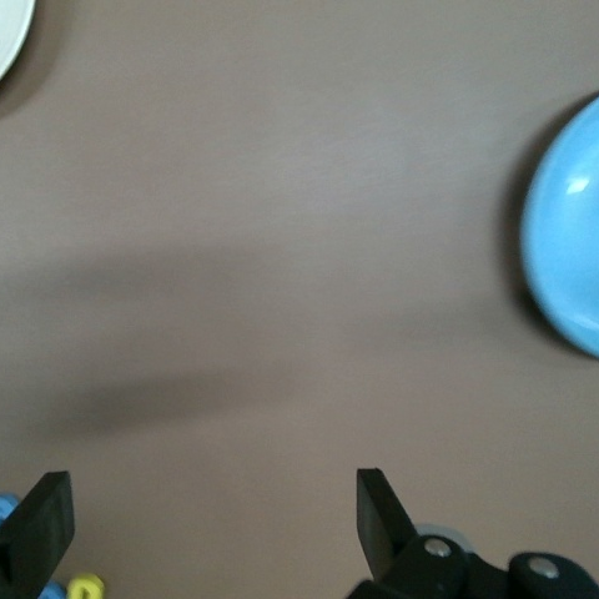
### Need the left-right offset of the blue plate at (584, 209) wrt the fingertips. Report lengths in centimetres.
Right: 24.4 centimetres

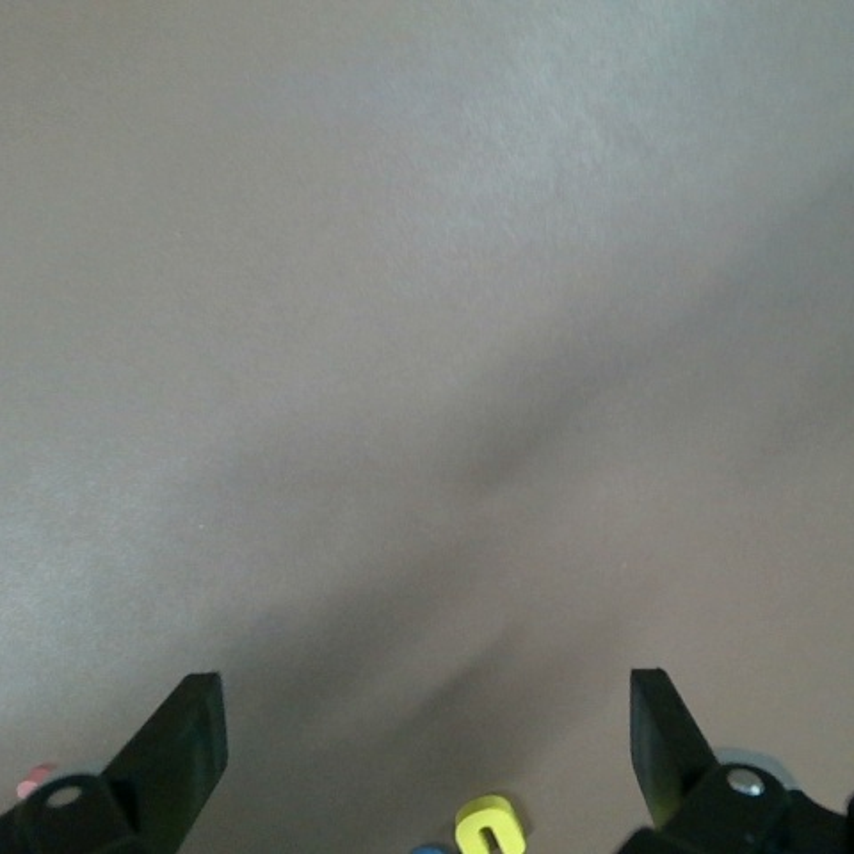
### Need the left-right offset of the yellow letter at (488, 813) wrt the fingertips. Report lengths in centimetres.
Right: 1.7 centimetres

